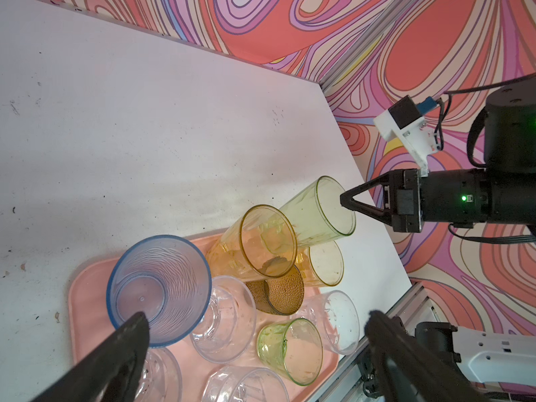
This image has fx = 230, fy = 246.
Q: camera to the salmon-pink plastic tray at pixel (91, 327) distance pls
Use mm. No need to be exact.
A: It's about 259 mm away.
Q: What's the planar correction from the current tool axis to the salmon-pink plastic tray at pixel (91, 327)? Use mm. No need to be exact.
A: Shift 189 mm to the left and 153 mm down.
